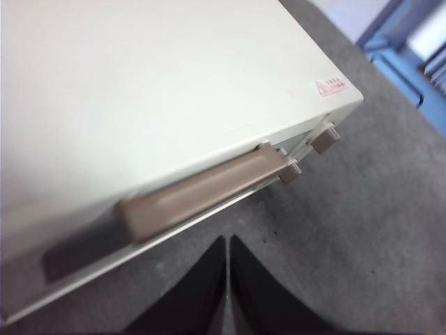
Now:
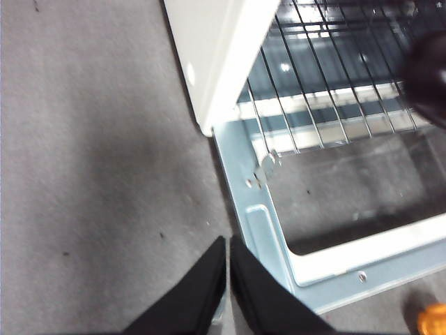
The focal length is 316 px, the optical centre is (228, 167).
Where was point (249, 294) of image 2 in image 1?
on the gripper
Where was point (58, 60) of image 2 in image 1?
out of view
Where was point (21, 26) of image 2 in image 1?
out of view
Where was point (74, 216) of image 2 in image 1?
out of view
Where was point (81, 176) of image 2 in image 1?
out of view
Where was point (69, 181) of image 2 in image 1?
out of view
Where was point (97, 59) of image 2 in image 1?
out of view
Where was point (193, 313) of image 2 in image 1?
on the gripper
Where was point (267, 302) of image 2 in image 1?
on the gripper
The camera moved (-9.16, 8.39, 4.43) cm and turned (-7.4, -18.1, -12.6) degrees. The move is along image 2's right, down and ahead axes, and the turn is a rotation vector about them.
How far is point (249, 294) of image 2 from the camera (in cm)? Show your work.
Match in image 1: it moves with the camera, so can't triangulate
Depth by eye ≈ 7.9 cm
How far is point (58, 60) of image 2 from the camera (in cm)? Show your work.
Match in image 1: out of view, so can't triangulate
Depth by eye ≈ 30.9 cm
